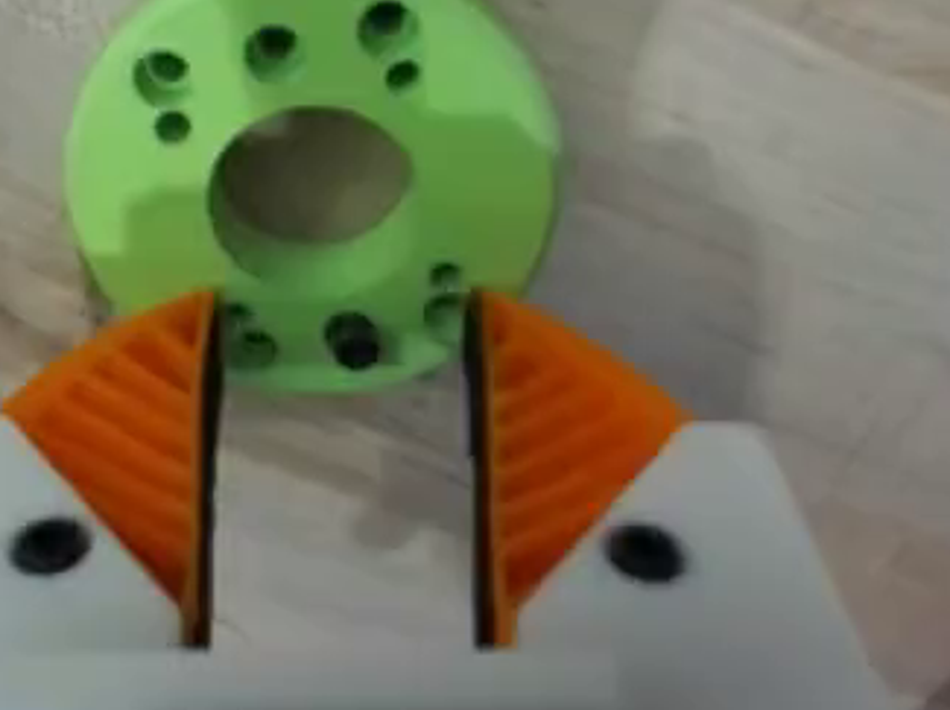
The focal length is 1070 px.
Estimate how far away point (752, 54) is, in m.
0.195
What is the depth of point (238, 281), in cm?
19.7
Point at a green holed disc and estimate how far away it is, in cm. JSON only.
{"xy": [317, 48], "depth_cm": 17.5}
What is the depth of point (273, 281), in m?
0.200
